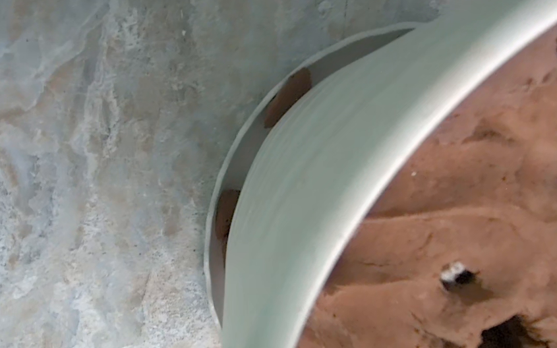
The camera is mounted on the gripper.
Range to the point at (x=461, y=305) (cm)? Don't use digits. twelve centimetres
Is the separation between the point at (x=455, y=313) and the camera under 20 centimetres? yes
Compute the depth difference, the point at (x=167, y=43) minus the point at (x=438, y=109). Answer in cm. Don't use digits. sixteen centimetres
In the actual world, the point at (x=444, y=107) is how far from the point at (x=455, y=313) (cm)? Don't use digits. seven centimetres
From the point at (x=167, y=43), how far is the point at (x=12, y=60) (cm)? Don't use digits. eight centimetres
